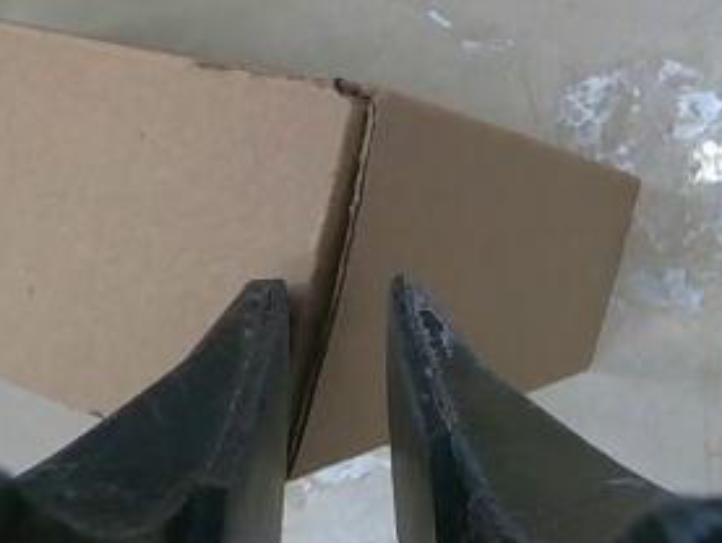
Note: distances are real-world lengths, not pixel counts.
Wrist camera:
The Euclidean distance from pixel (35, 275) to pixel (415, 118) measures 0.068 meters.
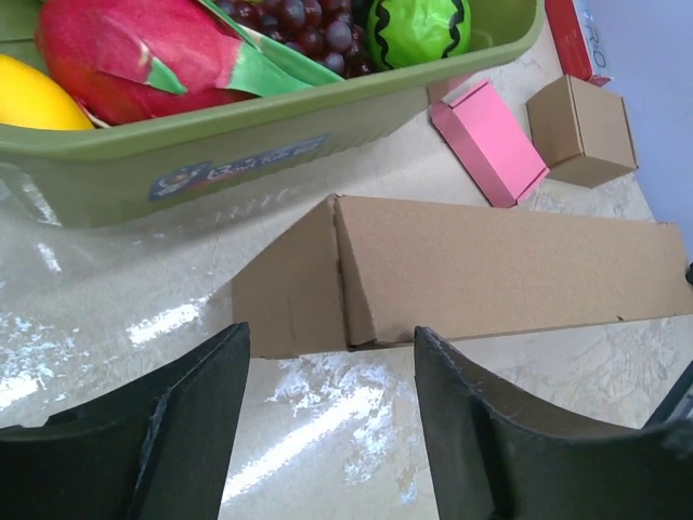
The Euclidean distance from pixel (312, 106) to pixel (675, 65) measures 0.654 meters.
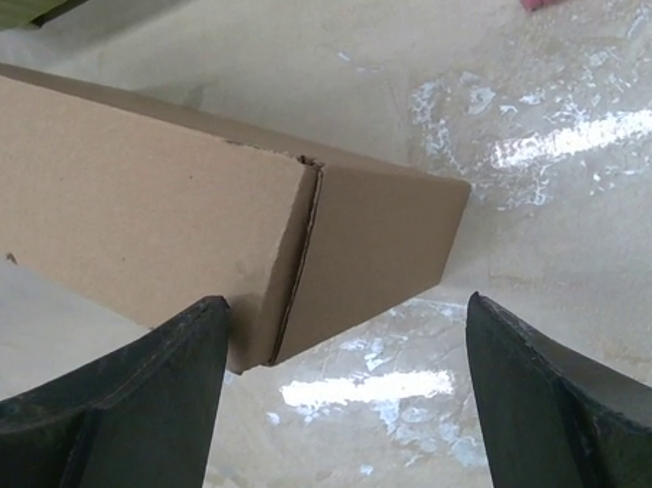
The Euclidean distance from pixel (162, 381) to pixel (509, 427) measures 0.066 meters.
